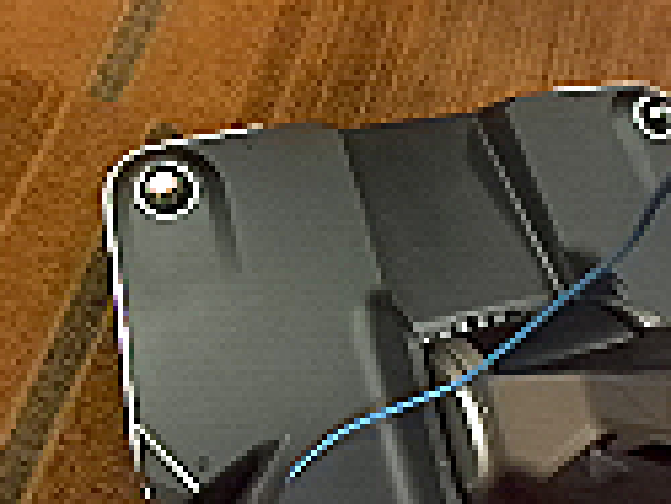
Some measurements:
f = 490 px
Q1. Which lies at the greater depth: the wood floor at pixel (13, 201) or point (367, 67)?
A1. point (367, 67)

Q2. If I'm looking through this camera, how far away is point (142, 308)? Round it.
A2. ~0.42 metres

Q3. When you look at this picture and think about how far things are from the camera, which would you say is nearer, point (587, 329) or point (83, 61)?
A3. point (587, 329)

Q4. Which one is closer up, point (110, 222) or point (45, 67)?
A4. point (110, 222)

